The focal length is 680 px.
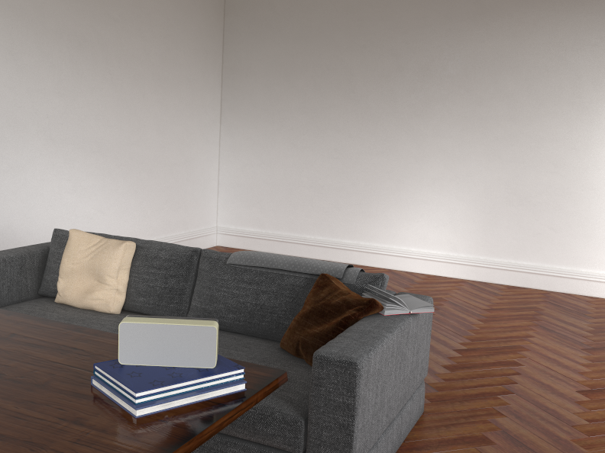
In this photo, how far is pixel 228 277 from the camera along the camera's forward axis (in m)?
3.73

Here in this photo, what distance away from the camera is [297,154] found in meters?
7.92

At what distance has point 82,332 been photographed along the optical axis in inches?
91.1

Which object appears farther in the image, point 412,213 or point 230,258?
point 412,213

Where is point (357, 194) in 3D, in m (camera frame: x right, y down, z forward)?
(0.61, -0.37, 7.68)

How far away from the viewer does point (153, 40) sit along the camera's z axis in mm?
6896

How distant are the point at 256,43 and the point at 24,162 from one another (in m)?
3.45

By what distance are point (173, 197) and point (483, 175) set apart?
11.0ft

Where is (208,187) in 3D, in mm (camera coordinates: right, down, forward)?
(-1144, -467, 8173)

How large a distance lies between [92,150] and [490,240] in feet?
13.5

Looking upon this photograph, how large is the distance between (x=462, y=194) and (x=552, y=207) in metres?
0.89

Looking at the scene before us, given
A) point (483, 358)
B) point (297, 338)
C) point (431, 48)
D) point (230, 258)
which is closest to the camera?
point (297, 338)

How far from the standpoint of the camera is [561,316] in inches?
234

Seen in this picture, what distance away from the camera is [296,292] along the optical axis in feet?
11.7

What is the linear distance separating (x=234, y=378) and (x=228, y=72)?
22.0 ft

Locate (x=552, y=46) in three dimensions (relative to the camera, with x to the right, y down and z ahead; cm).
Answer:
(242, -175, 672)

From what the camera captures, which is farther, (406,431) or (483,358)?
(483,358)

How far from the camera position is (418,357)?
3.44m

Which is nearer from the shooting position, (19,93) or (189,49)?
(19,93)

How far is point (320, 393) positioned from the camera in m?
2.59

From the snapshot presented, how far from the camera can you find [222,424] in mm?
1715

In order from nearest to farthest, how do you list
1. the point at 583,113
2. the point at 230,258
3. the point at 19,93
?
the point at 230,258, the point at 19,93, the point at 583,113

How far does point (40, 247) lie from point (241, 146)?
13.6ft
